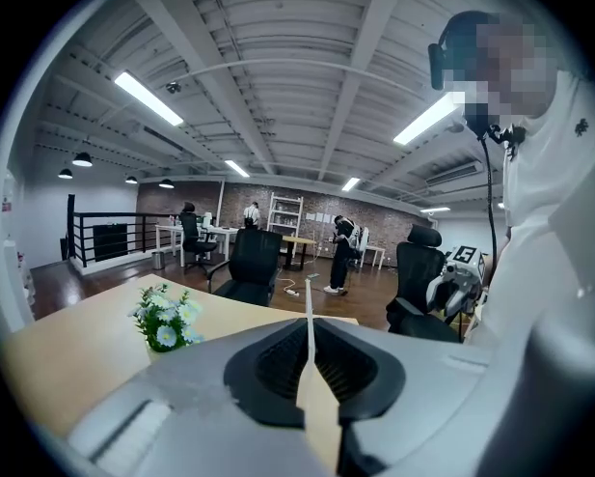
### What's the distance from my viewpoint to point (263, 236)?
~1.40 m

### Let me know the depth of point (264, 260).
~1.35 m

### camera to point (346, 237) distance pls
~2.27 m

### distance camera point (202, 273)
~2.33 m

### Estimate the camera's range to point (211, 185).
~4.42 m

